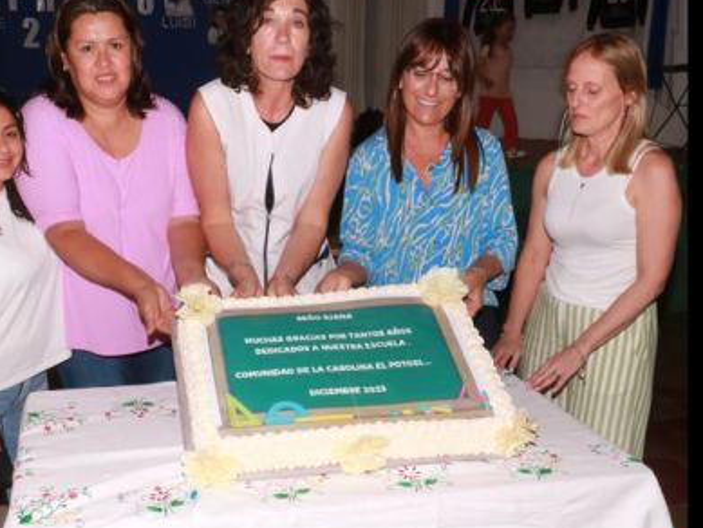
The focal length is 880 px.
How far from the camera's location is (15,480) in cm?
162

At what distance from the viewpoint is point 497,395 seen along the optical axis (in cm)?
179

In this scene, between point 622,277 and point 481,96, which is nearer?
point 622,277

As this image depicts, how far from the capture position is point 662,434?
4.55 metres

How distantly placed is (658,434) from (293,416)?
11.0 ft

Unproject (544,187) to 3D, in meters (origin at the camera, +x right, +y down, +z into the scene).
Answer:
(0.58, -0.23, 2.79)

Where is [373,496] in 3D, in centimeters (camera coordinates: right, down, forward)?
(4, 42, 159)

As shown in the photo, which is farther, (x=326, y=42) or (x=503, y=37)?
(x=503, y=37)

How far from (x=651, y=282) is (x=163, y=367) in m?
1.40

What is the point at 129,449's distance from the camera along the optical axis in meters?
1.75

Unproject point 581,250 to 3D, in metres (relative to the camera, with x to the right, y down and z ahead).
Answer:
(0.65, -0.04, 2.66)

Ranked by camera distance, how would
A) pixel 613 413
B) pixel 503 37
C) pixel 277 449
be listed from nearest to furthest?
pixel 277 449 → pixel 613 413 → pixel 503 37

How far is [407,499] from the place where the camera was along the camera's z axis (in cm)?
160

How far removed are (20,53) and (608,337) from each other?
27.3 ft

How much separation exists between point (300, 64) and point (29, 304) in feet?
3.40

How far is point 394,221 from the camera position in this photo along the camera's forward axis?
264 centimetres

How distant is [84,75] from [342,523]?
1437 millimetres

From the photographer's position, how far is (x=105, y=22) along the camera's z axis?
2.30 meters

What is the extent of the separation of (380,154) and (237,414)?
127cm

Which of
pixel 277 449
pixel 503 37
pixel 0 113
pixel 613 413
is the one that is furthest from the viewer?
pixel 503 37

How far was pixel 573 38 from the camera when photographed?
30.5ft

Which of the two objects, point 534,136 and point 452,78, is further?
point 534,136

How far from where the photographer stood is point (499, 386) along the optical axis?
1819 mm
